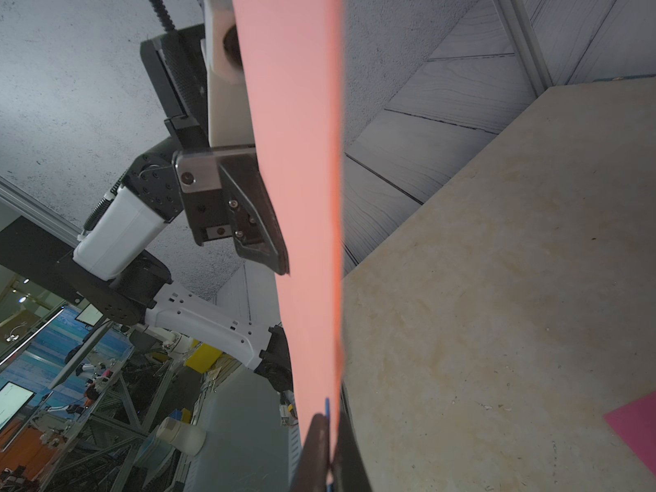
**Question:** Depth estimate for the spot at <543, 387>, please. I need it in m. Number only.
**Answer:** 0.289

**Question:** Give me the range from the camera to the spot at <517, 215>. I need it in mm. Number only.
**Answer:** 454

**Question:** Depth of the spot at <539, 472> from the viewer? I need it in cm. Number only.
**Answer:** 25.0

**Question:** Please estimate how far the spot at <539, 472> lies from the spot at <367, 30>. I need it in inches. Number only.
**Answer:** 27.2

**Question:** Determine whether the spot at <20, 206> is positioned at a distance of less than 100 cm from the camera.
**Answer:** yes

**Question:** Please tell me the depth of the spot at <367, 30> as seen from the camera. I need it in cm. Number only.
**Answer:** 57.1

